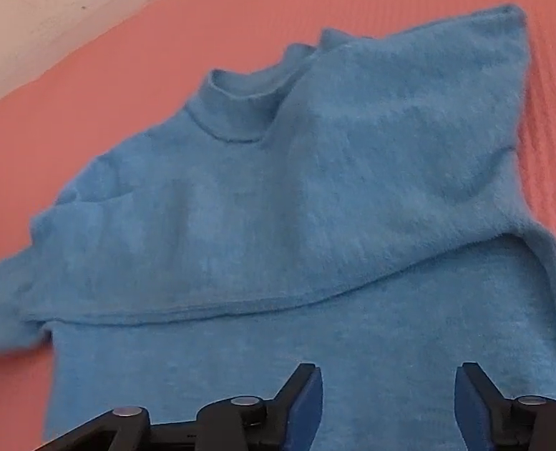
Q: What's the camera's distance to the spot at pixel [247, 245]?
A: Maybe 28.6 cm.
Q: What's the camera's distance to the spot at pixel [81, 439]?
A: Maybe 8.4 cm.
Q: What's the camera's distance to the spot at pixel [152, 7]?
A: Maybe 63.9 cm.
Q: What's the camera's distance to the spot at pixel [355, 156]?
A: Maybe 25.7 cm.
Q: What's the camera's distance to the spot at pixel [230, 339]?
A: Maybe 26.6 cm.
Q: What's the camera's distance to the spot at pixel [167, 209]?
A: Maybe 34.7 cm.
